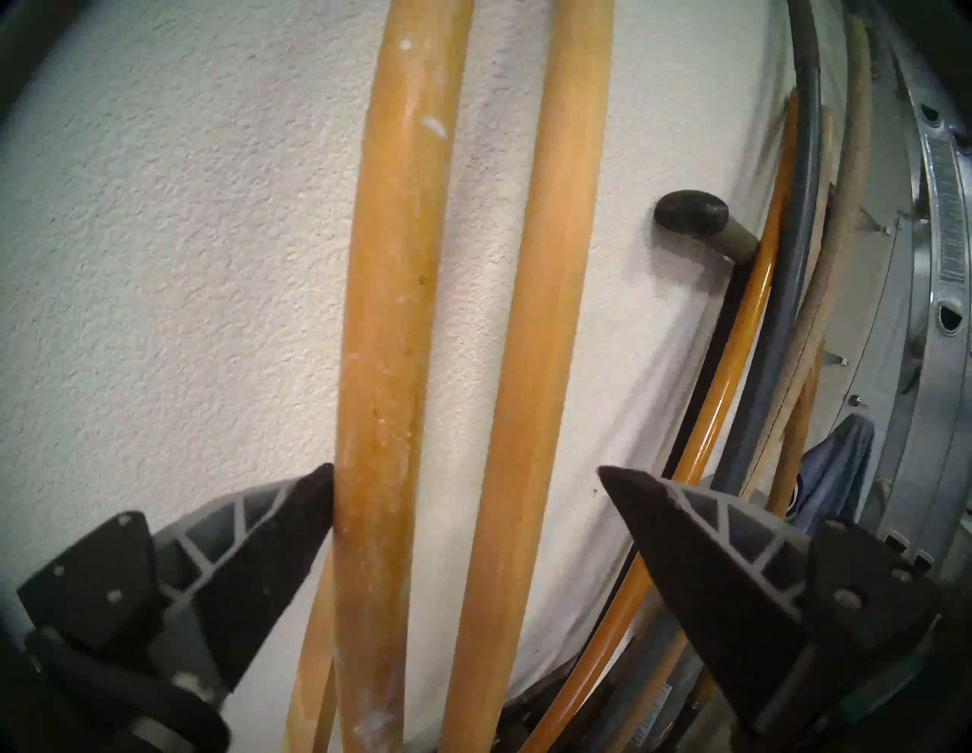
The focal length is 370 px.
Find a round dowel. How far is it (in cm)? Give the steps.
Location: (525, 368)
Edge pixels: (500, 372), (568, 382)
Apparent span = sqrt((568 - 500)^2 + (382 - 372)^2) = 69 px
Physical span ≈ 2.9 cm
Depth = focal length * physical span / apparent span = 370 * 2.9 / 69 = 15.6 cm
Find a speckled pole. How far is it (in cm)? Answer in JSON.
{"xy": [384, 368], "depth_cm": 8.4}
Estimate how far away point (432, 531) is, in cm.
28.6
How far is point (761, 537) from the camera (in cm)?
6.7
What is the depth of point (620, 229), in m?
0.28
